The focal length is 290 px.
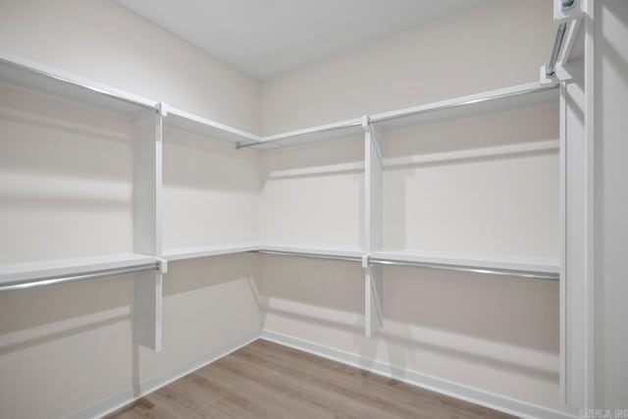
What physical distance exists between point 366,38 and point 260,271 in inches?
86.1

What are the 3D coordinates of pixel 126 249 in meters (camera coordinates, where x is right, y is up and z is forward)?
(-1.18, -0.25, 1.79)

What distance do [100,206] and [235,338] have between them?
4.94ft

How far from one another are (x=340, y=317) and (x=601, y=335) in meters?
1.78

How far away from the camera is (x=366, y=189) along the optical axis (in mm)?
1881

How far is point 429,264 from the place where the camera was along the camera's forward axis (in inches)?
63.7

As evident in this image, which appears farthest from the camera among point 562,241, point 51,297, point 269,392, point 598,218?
point 269,392

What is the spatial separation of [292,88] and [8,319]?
2.40m

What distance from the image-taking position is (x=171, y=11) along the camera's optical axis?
1834 mm

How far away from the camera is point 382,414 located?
1.66 m

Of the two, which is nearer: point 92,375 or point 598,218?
point 598,218

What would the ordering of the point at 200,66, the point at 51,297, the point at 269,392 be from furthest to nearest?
the point at 200,66
the point at 269,392
the point at 51,297

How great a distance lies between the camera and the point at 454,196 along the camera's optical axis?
185cm

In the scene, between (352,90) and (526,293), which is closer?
(526,293)

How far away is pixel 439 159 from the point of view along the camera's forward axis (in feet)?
6.26

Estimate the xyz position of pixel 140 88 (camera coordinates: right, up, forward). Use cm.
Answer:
(-114, 79, 187)

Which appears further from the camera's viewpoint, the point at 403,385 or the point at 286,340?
the point at 286,340

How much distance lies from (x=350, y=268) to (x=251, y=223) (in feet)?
3.37

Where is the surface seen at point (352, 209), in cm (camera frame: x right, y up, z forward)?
(31, 0, 226)

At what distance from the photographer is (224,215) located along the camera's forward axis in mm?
2414

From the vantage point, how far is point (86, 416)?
1.59 meters

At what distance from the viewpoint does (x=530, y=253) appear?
1628 mm

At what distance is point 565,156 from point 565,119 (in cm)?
17
